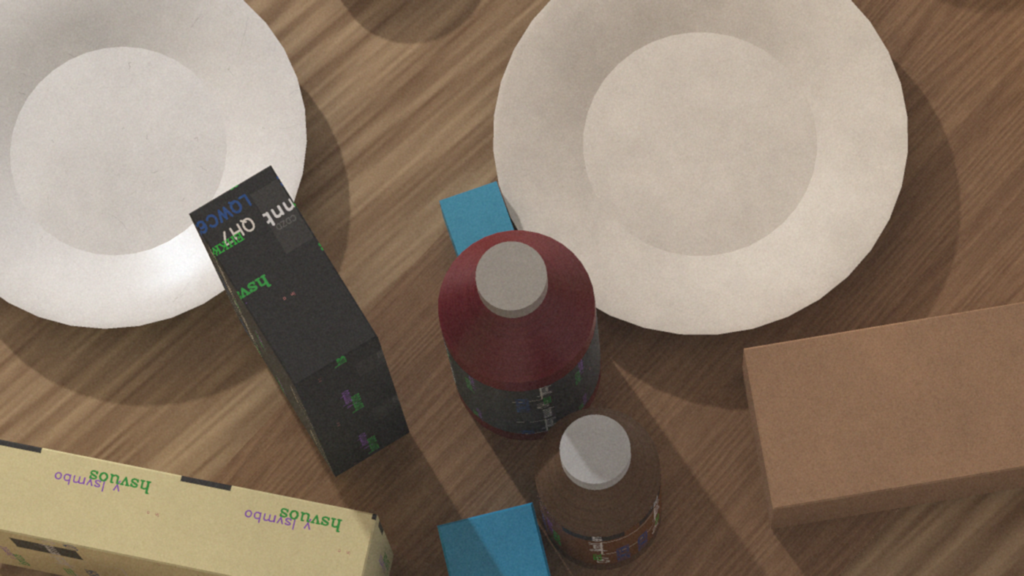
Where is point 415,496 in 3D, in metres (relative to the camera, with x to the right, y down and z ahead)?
(-0.044, 0.096, 1.708)

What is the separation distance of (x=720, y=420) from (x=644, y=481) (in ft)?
0.40

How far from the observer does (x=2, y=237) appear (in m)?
1.74

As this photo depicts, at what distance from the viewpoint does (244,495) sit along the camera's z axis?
1.61m

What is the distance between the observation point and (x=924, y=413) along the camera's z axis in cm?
165.9

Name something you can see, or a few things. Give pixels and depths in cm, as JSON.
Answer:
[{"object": "block", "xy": [475, 216], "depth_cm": 171.2}, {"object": "plate", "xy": [703, 152], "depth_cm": 173.9}]

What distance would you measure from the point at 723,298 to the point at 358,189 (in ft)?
0.60

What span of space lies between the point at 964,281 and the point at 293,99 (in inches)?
12.77

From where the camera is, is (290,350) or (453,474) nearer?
(290,350)

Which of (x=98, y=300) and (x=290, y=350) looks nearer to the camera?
(x=290, y=350)

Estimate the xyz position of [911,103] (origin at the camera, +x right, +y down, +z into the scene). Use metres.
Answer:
(0.188, -0.087, 1.745)

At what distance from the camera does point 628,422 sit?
1610 mm

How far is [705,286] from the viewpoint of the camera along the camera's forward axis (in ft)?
5.63

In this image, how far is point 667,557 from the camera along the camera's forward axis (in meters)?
1.70

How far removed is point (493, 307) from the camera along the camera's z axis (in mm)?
1558

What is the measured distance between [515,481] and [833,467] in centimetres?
15.2

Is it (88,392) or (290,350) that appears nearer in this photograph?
(290,350)

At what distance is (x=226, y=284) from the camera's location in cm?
161.7
